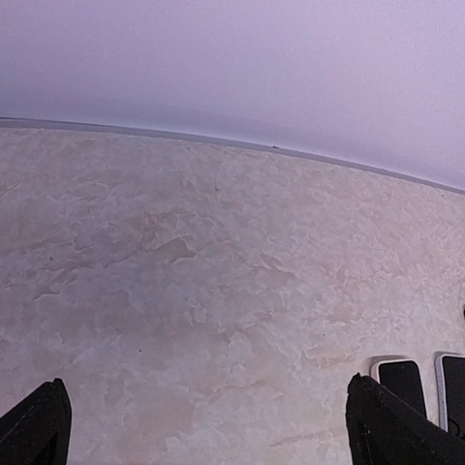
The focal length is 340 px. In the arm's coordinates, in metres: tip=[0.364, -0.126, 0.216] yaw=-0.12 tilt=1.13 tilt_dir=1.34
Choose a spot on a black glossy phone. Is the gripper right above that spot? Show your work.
Black glossy phone: at (398, 375)
Spot straight below the gripper: (149, 438)
Gap right in the image: about 0.276 m
Gap up in the image: about 0.050 m
Image right, in the arm's axes = (cos(yaw), sin(yaw)) = (cos(-0.12), sin(-0.12)) = (0.993, -0.120)
Image up, in the arm's axes = (-sin(yaw), cos(yaw)) = (0.120, 0.993)
Move = gap right * image right + gap up * image up = 0.276 * (0.993, -0.120) + 0.050 * (0.120, 0.993) = (0.280, 0.017) m
Goal = tip + move = (0.364, -0.126) + (0.280, 0.017) = (0.644, -0.109) m
Length of the move = sqrt(0.280^2 + 0.017^2) = 0.281 m
Lined up (within 0.02 m)? 0.281 >= 0.02, so no
